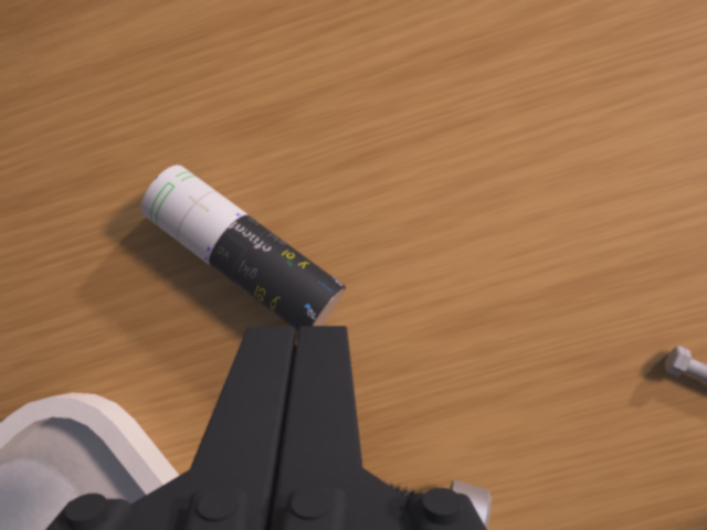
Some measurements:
Query: How far apart, point to point, are the battery at pixel (241, 248) and the spot at (109, 122)?
Result: 78 millimeters
Query: How far apart, point to point, are the spot at (350, 260) and the spot at (71, 303)?
Result: 102 millimeters
Query: How far apart, point to point, are the spot at (354, 211) and the spot at (137, 34)?
Result: 104 millimeters
